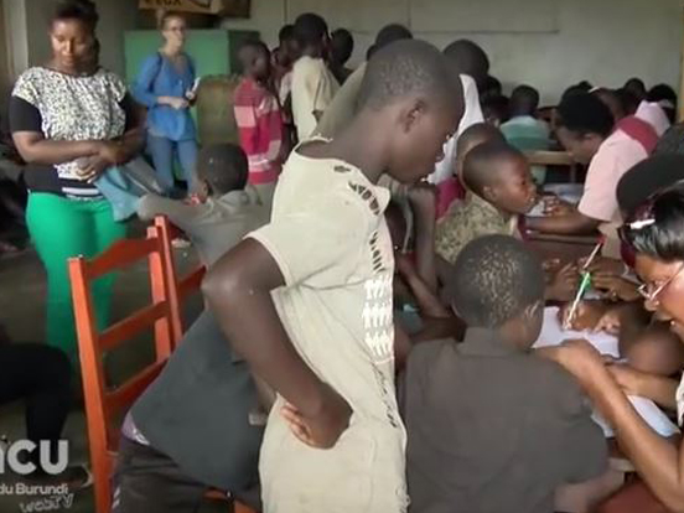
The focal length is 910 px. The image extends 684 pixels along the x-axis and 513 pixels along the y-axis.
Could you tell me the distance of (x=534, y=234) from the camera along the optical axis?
328 cm

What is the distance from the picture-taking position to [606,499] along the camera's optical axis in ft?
5.15

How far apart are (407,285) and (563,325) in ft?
1.43

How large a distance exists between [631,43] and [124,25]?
17.4ft

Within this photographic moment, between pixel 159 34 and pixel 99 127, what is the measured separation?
6288 mm

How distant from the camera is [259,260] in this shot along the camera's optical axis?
114 centimetres

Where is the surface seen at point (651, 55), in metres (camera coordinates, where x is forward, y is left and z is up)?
(9.33, -3.20, 2.09)

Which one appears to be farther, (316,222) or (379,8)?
(379,8)

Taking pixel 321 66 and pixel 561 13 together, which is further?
pixel 561 13

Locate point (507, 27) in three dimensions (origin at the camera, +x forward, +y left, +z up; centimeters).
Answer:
(962, -176, 243)

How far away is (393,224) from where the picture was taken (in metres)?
2.37

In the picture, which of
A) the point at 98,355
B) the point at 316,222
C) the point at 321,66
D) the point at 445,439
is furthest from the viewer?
the point at 321,66

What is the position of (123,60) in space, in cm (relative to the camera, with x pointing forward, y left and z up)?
(951, 226, 204)

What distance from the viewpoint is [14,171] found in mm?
6624

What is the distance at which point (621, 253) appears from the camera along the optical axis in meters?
2.71

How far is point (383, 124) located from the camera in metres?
1.27

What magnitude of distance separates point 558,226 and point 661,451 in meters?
1.89

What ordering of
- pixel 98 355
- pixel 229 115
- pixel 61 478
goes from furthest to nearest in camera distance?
pixel 229 115, pixel 61 478, pixel 98 355

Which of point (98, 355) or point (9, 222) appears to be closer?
point (98, 355)

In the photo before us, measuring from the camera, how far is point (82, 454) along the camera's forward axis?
3233 millimetres

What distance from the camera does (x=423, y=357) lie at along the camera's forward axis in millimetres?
1589

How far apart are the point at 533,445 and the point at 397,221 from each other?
1007 millimetres

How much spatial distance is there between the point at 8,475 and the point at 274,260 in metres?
2.20
